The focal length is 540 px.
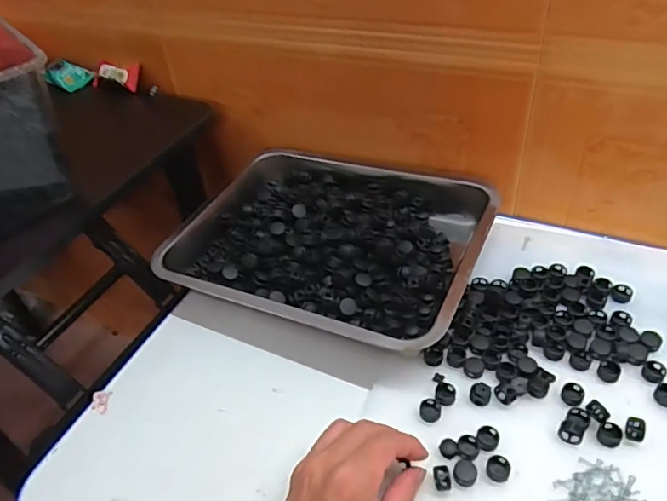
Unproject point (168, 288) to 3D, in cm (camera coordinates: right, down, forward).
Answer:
(-22.6, 5.2, 74.2)

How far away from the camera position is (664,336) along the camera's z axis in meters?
0.47

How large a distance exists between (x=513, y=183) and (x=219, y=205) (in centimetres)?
33.1

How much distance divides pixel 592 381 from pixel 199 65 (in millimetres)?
574

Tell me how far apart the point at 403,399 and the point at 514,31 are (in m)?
0.34

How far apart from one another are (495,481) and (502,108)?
0.35 metres

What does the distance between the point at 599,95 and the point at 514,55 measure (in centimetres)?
8.6

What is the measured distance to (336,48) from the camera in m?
0.61

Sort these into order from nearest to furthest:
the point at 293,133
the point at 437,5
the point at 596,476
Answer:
the point at 596,476 → the point at 437,5 → the point at 293,133

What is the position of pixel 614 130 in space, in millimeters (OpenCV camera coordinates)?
(266, -113, 514)

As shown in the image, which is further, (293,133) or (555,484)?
(293,133)

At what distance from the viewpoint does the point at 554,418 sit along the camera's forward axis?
0.43 meters

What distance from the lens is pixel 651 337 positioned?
46.7 centimetres

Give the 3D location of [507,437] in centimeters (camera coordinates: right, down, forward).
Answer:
(13.5, 14.4, 42.1)

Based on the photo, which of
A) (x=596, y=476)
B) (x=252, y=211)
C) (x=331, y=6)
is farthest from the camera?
(x=252, y=211)

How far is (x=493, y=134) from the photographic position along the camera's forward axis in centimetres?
56.8

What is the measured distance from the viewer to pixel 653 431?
41.5 centimetres

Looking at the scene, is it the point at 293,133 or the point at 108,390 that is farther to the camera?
the point at 293,133

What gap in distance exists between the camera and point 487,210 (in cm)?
54.6

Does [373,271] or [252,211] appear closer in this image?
[373,271]

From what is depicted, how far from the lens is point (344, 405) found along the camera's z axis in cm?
46.9

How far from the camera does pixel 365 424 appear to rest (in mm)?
388

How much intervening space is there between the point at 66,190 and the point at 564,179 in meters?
0.51
